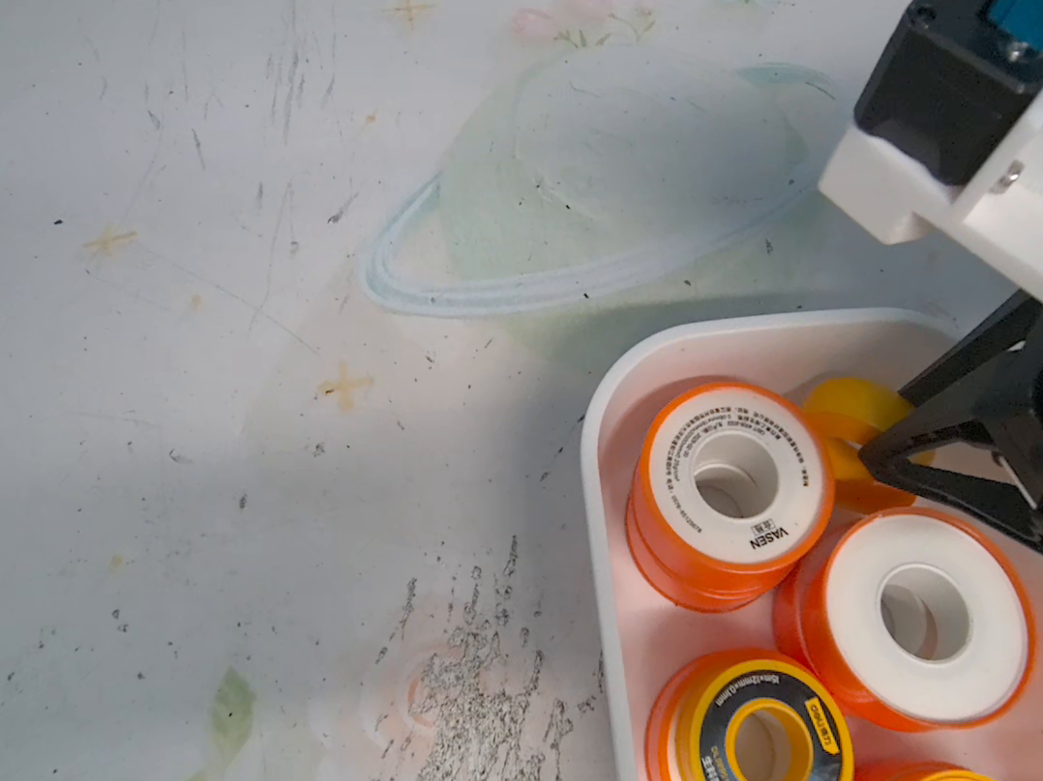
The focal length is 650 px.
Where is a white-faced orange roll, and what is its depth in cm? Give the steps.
Position in the image: (730, 490)
Edges: (694, 608), (766, 390)
Span in the image = sqrt((766 - 694)^2 + (608 - 390)^2) = 230 px
Real span ≈ 8.4 cm
Depth = focal length * real span / span in the image = 650 * 8.4 / 230 = 23.7 cm
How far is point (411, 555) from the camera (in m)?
0.28
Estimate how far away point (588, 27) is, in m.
0.37
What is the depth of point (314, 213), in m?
0.33
